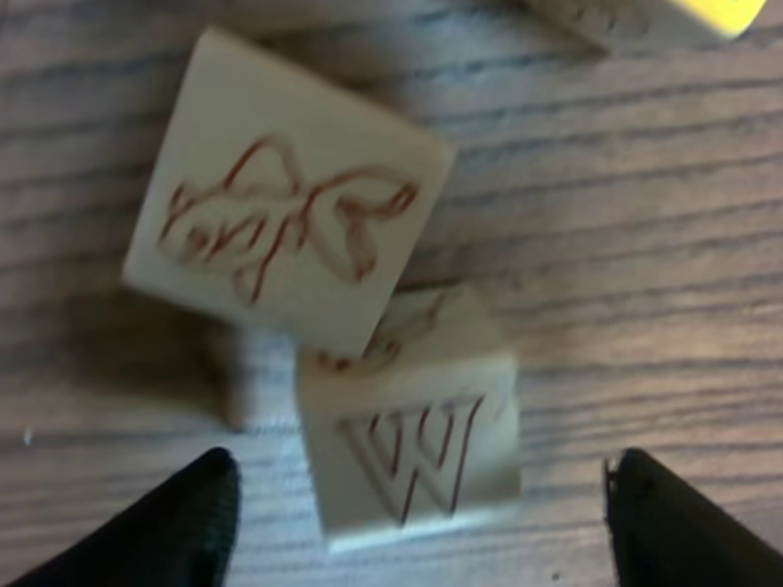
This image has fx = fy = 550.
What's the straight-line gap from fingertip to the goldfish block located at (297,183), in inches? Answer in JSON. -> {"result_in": 2.3}
